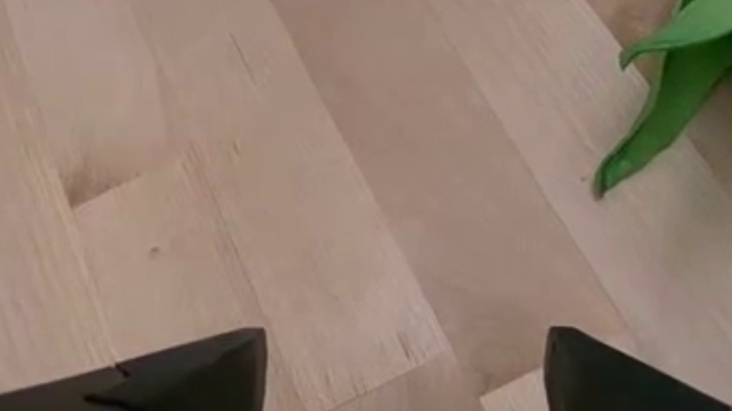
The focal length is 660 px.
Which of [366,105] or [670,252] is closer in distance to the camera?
[670,252]

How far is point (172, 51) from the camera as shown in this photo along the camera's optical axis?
237 millimetres

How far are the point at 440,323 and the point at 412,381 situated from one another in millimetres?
19

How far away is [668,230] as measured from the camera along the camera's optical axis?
0.644 ft

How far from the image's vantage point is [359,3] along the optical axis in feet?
0.776

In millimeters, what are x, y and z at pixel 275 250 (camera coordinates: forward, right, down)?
(207, -29, 15)

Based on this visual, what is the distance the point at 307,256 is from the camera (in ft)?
0.672

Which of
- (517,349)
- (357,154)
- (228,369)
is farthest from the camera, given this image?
(357,154)

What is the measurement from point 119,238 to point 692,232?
0.584 ft

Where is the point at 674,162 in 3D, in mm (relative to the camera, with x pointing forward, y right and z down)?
(203, 93, -13)

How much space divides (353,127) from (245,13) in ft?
0.206

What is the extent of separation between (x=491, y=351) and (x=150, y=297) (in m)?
0.107

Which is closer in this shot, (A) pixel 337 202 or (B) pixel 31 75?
(A) pixel 337 202

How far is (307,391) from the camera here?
0.190 metres

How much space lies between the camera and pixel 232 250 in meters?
0.208

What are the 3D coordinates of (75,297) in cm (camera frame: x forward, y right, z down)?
(20.8, -9.4, 3.0)

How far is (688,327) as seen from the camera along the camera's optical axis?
0.186 metres

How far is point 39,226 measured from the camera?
0.715 feet

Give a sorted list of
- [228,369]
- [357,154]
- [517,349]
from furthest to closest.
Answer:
[357,154]
[517,349]
[228,369]

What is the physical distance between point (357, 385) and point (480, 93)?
0.335ft

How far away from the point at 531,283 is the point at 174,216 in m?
0.115

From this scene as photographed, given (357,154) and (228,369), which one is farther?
(357,154)

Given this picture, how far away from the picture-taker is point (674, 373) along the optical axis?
0.597ft
